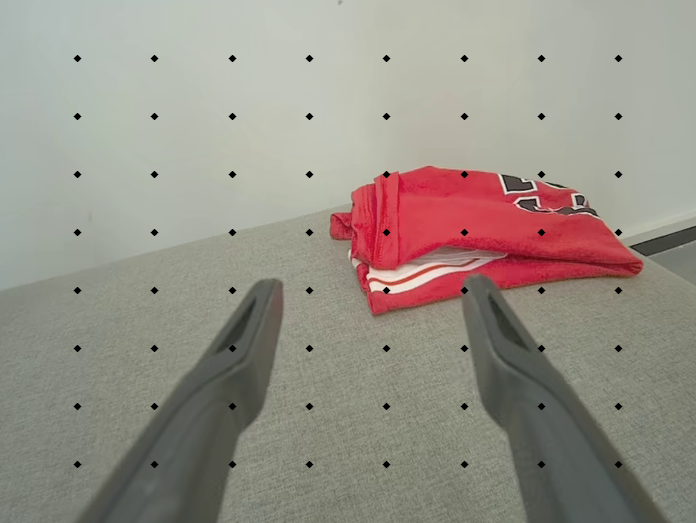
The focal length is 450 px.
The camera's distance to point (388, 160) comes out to 67.3 cm.
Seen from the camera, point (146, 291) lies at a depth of 37.9 cm.
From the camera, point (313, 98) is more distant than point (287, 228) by 15.2 cm.
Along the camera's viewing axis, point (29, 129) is 56.6 cm out.
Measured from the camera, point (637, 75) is 71.0 cm away.
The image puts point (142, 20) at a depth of 54.5 cm.
